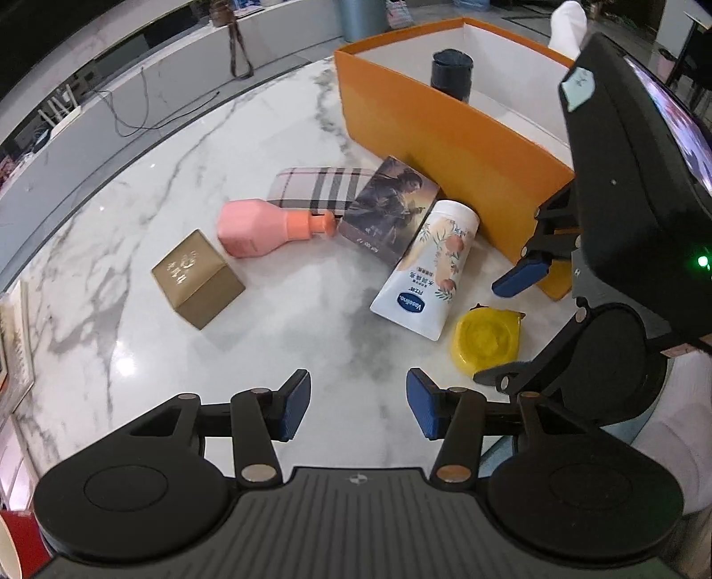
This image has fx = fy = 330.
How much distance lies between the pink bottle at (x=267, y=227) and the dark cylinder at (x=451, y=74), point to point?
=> Somewhere around 19.2 centimetres.
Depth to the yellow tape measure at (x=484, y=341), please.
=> Roughly 22.0 centimetres.
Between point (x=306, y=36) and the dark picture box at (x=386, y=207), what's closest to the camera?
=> The closer one is the dark picture box at (x=386, y=207).
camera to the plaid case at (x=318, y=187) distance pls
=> Around 29.9 centimetres.
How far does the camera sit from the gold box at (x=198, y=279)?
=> Around 24.2 centimetres.
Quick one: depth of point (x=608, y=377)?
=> Close to 9.4 centimetres.
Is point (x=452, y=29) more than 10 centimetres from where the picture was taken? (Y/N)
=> Y
